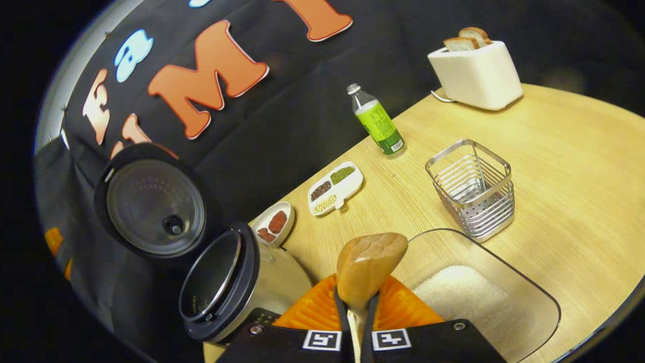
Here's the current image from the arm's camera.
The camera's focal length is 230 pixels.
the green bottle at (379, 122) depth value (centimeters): 43.4
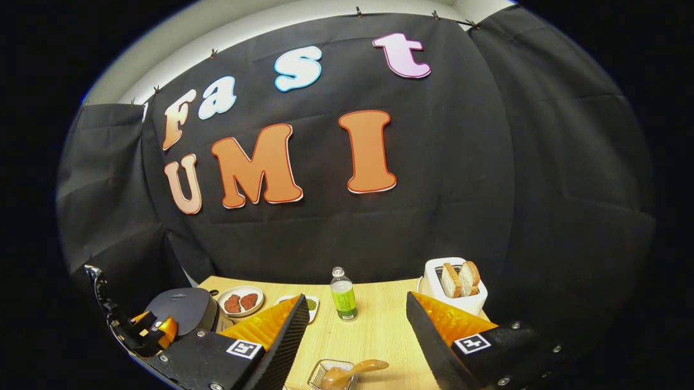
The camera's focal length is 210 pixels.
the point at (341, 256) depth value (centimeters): 71.3
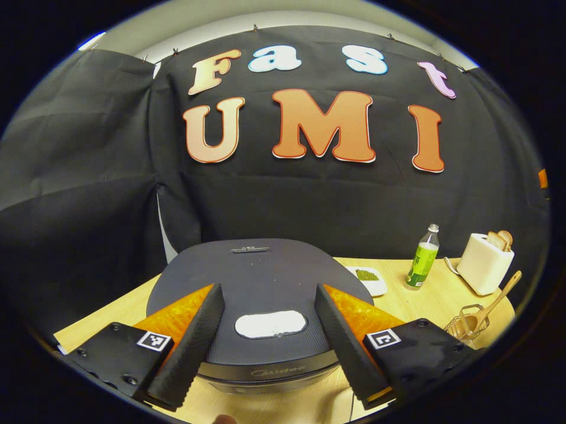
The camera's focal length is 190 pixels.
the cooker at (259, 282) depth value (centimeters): 17.6
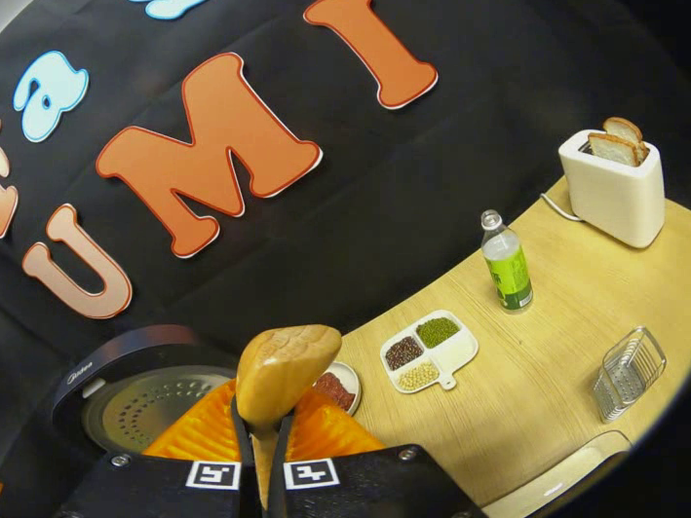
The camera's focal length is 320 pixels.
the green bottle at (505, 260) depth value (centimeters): 42.1
